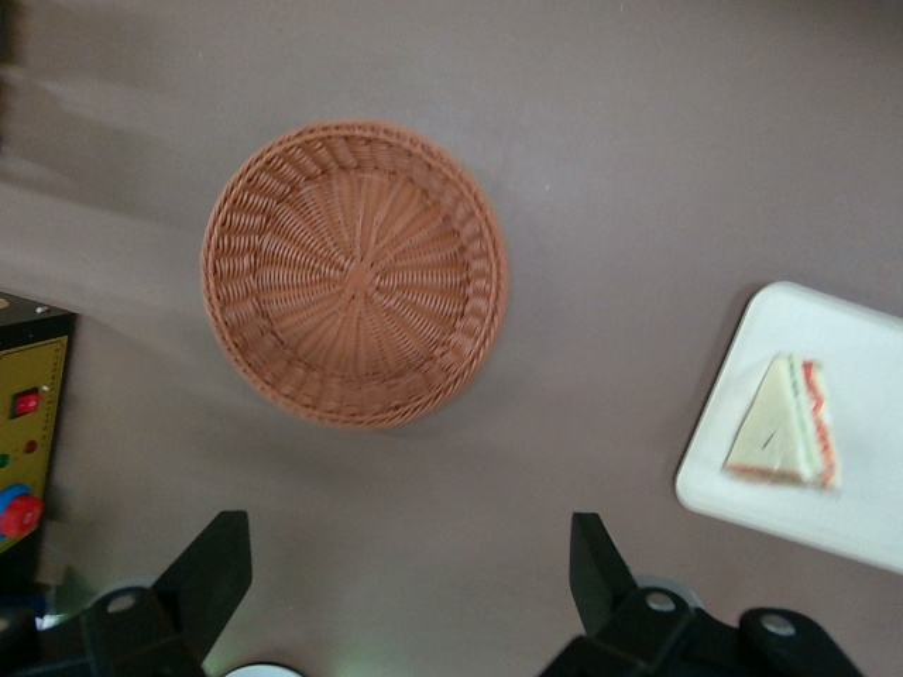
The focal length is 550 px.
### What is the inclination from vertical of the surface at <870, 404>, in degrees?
89

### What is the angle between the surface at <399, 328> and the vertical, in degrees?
89

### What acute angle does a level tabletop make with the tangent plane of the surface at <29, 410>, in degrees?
89

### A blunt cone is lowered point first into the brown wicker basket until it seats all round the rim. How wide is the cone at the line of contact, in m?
0.27

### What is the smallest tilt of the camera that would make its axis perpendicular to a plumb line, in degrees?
80

